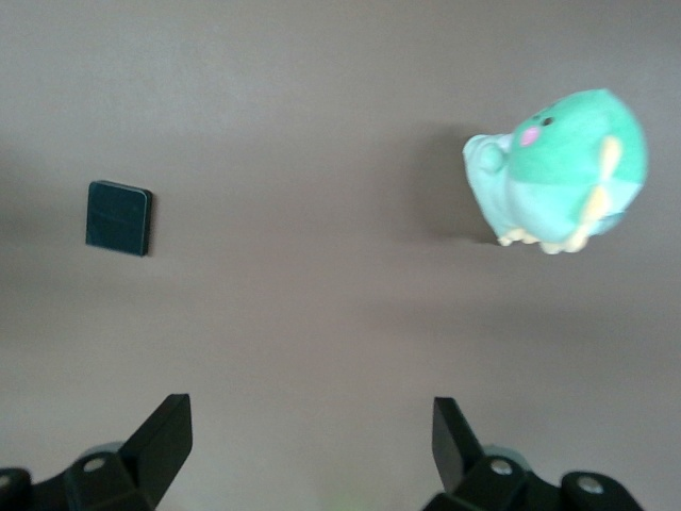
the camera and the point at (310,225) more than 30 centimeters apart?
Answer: yes
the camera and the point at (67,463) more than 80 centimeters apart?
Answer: no
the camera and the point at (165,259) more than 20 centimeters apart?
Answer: yes
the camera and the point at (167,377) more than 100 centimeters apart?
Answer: no
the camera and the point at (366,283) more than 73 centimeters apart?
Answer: no
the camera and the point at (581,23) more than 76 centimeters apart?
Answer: no
